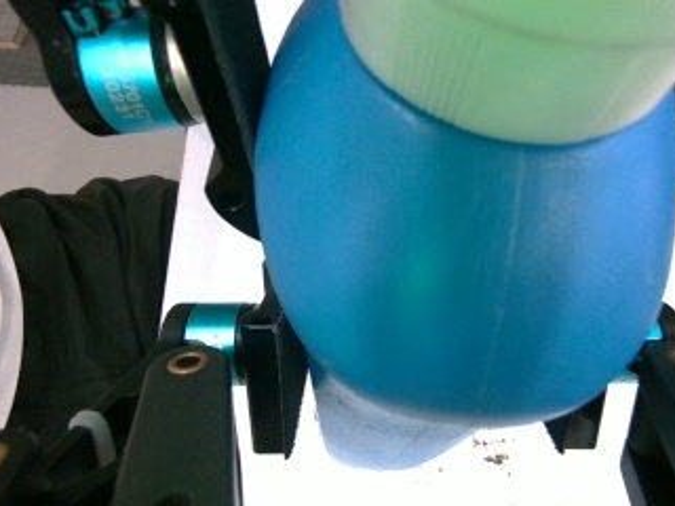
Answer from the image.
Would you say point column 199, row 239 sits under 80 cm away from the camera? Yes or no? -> Yes.
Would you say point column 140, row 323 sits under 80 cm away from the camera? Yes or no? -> Yes.
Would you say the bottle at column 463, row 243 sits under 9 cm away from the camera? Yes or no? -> Yes.
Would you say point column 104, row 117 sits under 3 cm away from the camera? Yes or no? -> No.
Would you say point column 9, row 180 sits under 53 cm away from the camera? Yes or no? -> No.
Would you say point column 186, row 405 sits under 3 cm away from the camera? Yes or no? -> No.
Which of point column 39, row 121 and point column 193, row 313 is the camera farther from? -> Point column 39, row 121.
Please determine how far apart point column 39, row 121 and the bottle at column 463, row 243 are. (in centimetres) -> Approx. 157.4 cm.
